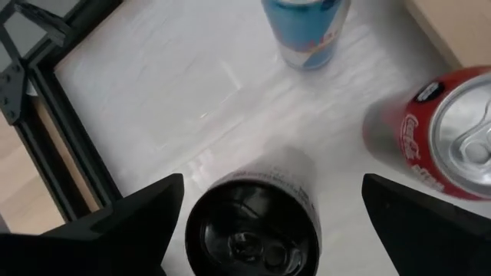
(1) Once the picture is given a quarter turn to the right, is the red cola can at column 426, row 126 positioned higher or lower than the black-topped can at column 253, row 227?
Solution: lower
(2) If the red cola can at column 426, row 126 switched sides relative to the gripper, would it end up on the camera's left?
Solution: yes
